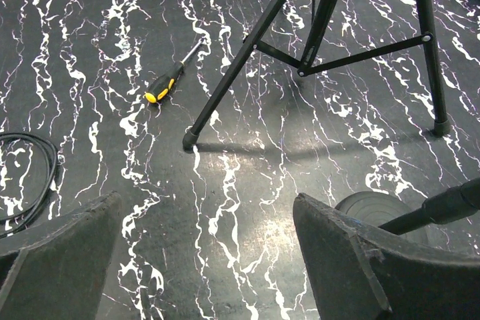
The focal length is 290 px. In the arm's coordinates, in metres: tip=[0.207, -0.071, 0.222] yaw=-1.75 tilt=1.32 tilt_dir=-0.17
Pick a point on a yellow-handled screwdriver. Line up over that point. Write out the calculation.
Yellow-handled screwdriver: at (167, 80)
Spot straight below the gripper: (213, 255)
Gap right in the image ≈ -0.069 m
Gap up in the image ≈ 0.250 m
Image right, in the arm's axes = (cos(yaw), sin(yaw)) = (cos(-1.75), sin(-1.75)) = (-0.178, -0.984)
Image up, in the arm's axes = (-sin(yaw), cos(yaw)) = (0.984, -0.178)
Move = gap right * image right + gap up * image up = -0.069 * (-0.178, -0.984) + 0.250 * (0.984, -0.178) = (0.258, 0.023) m
Target = tip + move = (0.207, -0.071) + (0.258, 0.023) = (0.465, -0.048) m
Length of the move = sqrt(0.258^2 + 0.023^2) = 0.259 m
Lined up already (within 0.02 m)? 0.259 >= 0.02, so no
